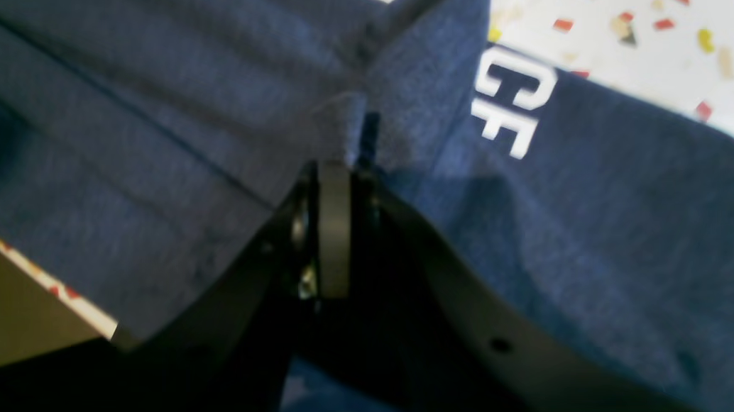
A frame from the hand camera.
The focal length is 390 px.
Question: Compare the depth of the surface at [355, 52] and the surface at [334, 219]; which is closer to the camera?
A) the surface at [355, 52] B) the surface at [334, 219]
Answer: B

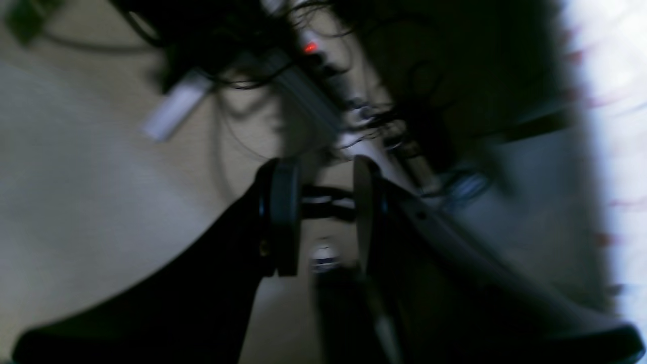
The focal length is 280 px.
Question: Compare the depth of the surface at [596, 131] and the surface at [618, 222]; which is closer to the camera?
A) the surface at [596, 131] B) the surface at [618, 222]
Answer: A

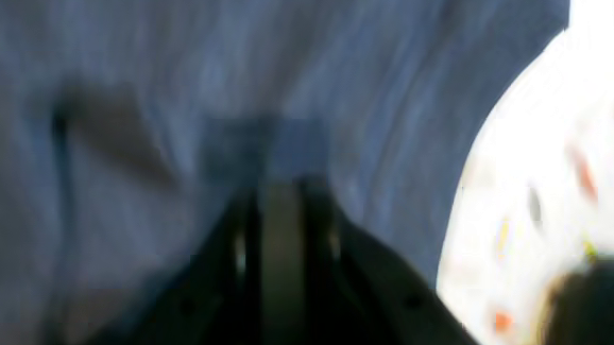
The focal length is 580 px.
Question: Compare the depth of the surface at [601, 113] and the surface at [102, 191]; which is closer to the camera?
A) the surface at [601, 113] B) the surface at [102, 191]
Answer: B

